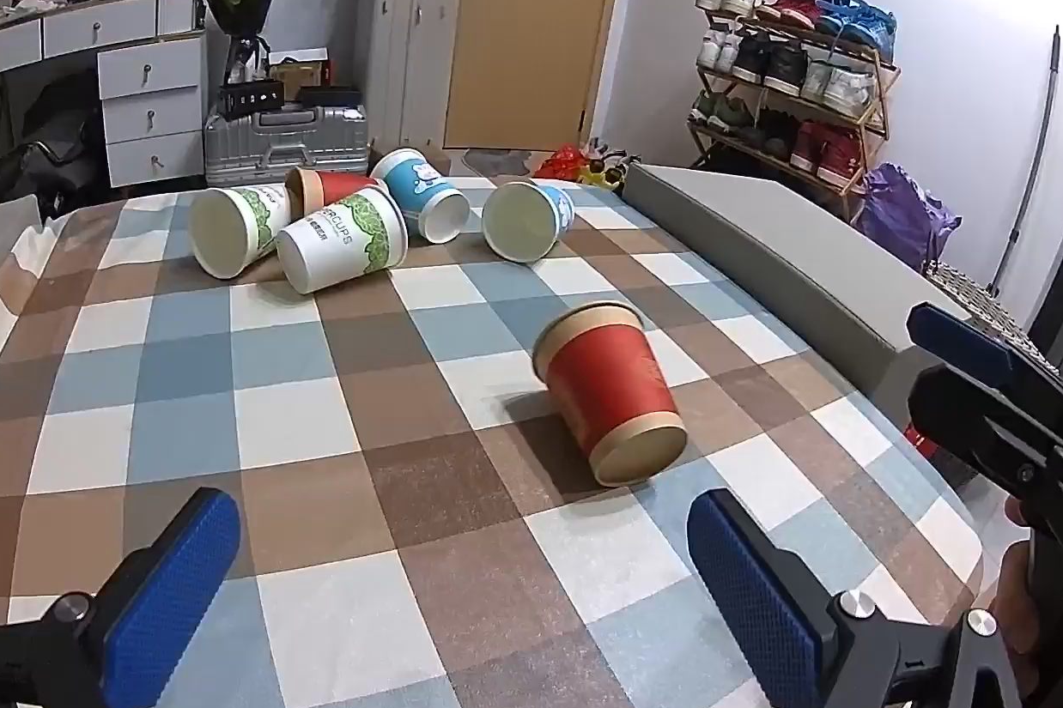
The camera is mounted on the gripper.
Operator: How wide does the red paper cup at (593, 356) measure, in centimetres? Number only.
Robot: 5.4
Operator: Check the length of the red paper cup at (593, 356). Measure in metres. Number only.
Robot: 0.094
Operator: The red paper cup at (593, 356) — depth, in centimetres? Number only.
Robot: 25.4
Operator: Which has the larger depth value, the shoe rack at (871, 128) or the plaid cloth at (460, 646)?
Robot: shoe rack
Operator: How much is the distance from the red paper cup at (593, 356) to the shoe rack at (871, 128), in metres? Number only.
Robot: 1.428
